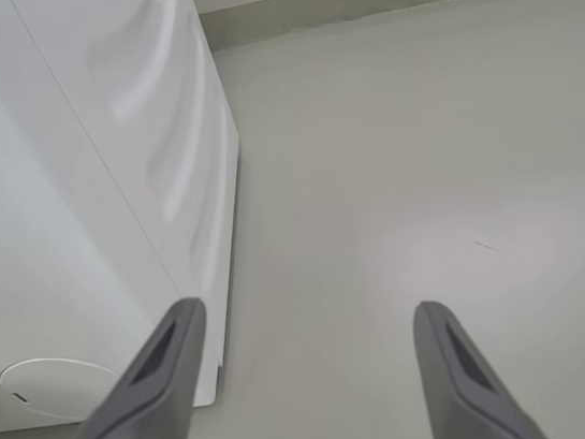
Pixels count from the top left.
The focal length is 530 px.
What's nearer the camera in this picture, the spot at pixel (134, 170) or the spot at pixel (411, 205)? -> The spot at pixel (134, 170).
What's nearer the camera in this picture, the spot at pixel (58, 356) or the spot at pixel (348, 43)? -> The spot at pixel (58, 356).
What's nearer the camera in this picture, the spot at pixel (532, 304) or the spot at pixel (361, 58)? -> The spot at pixel (532, 304).
Distance of the spot at pixel (115, 84) from the lens? -> 0.360 m.
I want to know how far the spot at pixel (411, 205) is from the spot at pixel (361, 58). -> 0.363 m.
Distance between the spot at pixel (58, 356) and the spot at pixel (115, 84) please -> 0.205 m.
